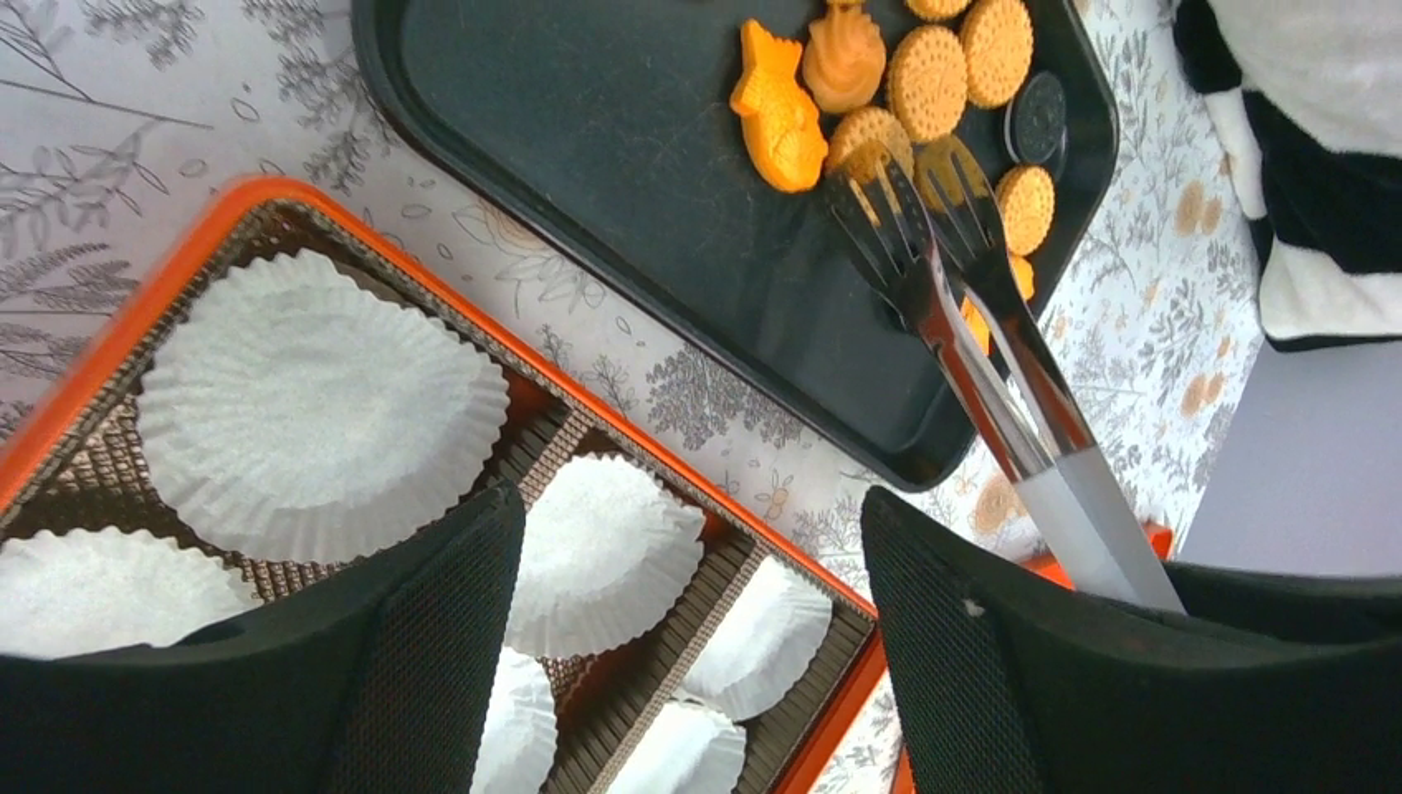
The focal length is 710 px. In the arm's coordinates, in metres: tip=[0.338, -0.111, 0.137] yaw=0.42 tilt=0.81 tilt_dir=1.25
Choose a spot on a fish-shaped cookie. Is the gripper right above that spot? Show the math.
Fish-shaped cookie: at (776, 124)
Where the gripper would land: (508, 381)
Offset right in the image ≈ 0.112 m
Offset up in the image ≈ 0.082 m
Image right, in the arm's axes = (cos(yaw), sin(yaw)) = (cos(0.42), sin(0.42)) = (0.913, 0.408)
Image up, in the arm's axes = (-sin(yaw), cos(yaw)) = (-0.408, 0.913)
Move = offset right · image right + offset up · image up = 0.112 · (0.913, 0.408) + 0.082 · (-0.408, 0.913) = (0.069, 0.121) m
New position = tip + move = (0.338, -0.111) + (0.069, 0.121) = (0.407, 0.010) m
Distance to move = √(0.069² + 0.121²) = 0.139 m
Lined up (within 0.02 m)? 0.139 ≥ 0.02, so no
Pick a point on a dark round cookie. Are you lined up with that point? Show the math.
Dark round cookie: at (1037, 116)
Where the gripper would land: (508, 381)
Offset right in the image ≈ 0.290 m
Offset up in the image ≈ 0.095 m
Image right, in the arm's axes = (cos(yaw), sin(yaw)) = (cos(0.42), sin(0.42)) = (0.913, 0.408)
Image up, in the arm's axes = (-sin(yaw), cos(yaw)) = (-0.408, 0.913)
Move = offset right · image right + offset up · image up = 0.290 · (0.913, 0.408) + 0.095 · (-0.408, 0.913) = (0.226, 0.205) m
New position = tip + move = (0.338, -0.111) + (0.226, 0.205) = (0.564, 0.094) m
Distance to move = √(0.226² + 0.205²) = 0.305 m
Lined up (within 0.02 m)? 0.305 ≥ 0.02, so no
